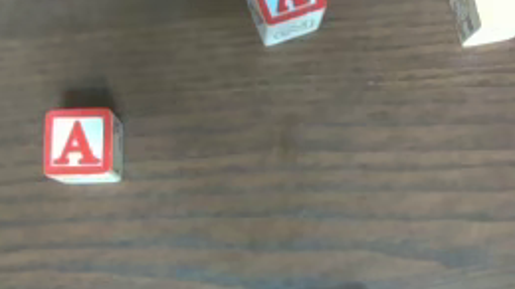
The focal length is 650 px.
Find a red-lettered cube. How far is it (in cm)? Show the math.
Pixel: (84, 143)
Opposite edges: (44, 146), (121, 146)
Apparent size = 121 - 44 = 77 px
Real size ≈ 3.4 cm
Depth = focal length * real size / apparent size = 650 * 3.4 / 77 = 28.7 cm
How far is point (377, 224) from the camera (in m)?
0.31
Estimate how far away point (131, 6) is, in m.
0.33
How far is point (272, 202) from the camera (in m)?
0.31
